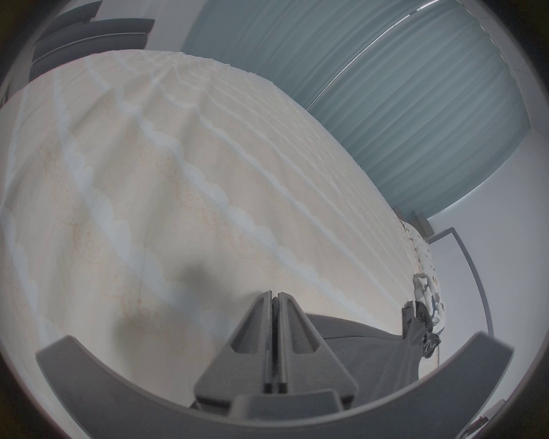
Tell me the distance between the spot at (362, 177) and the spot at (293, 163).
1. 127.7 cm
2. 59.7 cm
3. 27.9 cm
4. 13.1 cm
2
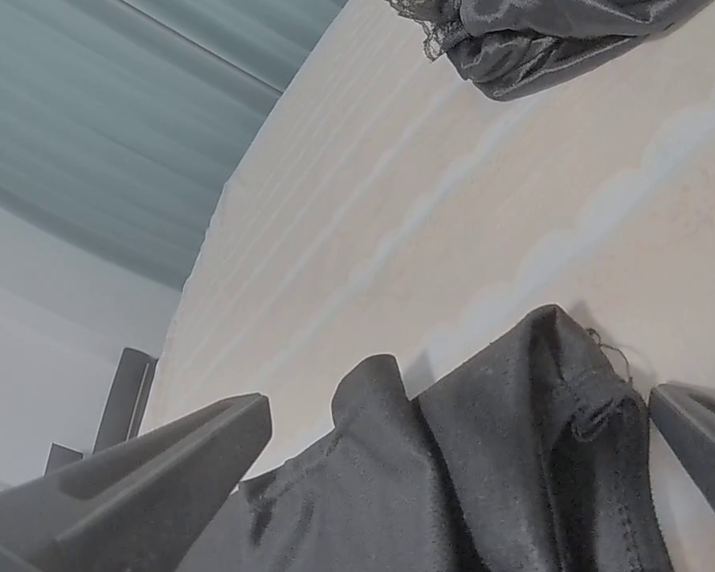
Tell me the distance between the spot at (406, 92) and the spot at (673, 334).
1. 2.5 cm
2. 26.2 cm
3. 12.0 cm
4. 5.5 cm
2
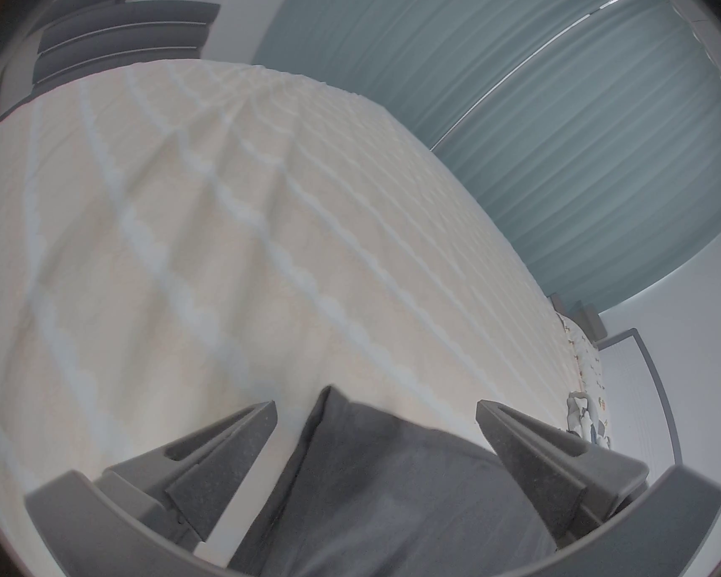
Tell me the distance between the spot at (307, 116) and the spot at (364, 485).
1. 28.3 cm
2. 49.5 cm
2
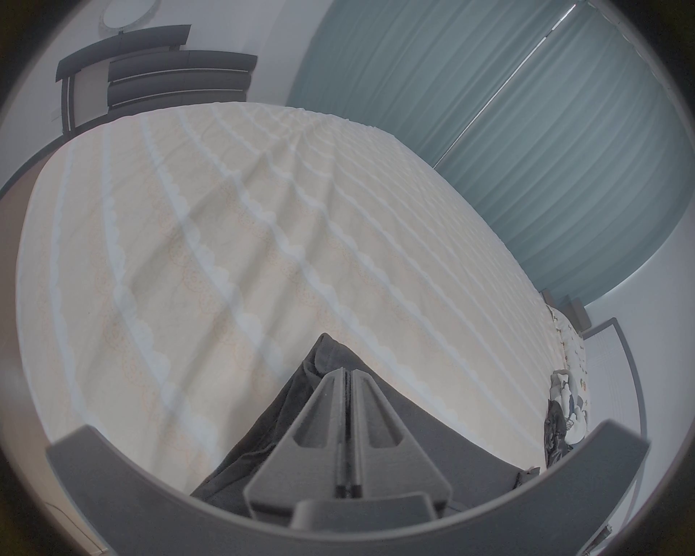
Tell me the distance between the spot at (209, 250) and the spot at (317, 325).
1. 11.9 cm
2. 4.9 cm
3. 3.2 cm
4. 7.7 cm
1
